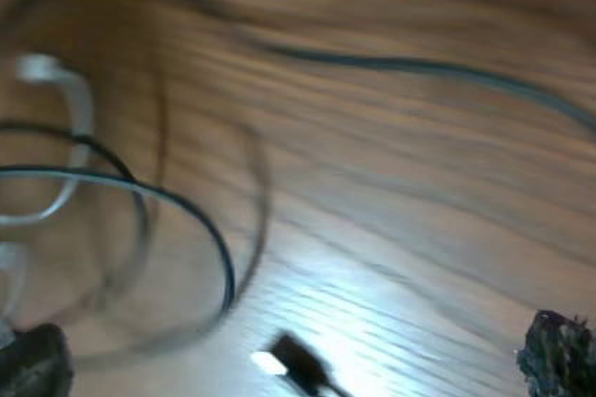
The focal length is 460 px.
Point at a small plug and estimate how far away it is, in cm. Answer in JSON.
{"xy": [291, 362], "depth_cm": 22.7}
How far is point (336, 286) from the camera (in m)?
0.210
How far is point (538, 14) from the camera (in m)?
0.162
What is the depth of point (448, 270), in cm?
18.8
